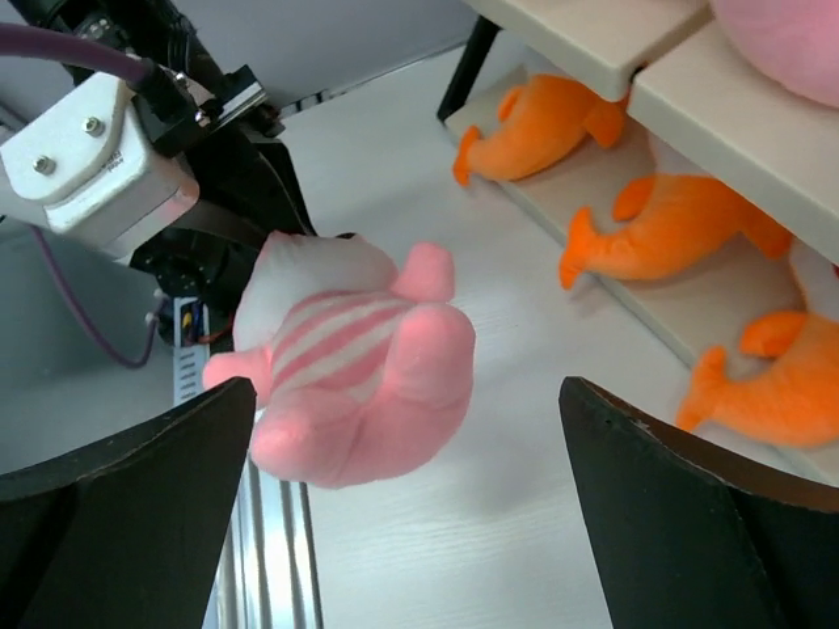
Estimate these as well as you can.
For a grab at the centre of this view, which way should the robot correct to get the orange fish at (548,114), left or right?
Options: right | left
right
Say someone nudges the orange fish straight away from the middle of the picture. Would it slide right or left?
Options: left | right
right
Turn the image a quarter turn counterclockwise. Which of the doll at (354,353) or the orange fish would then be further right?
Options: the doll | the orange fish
the doll
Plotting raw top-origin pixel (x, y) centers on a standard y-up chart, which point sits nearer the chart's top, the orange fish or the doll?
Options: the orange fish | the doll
the doll
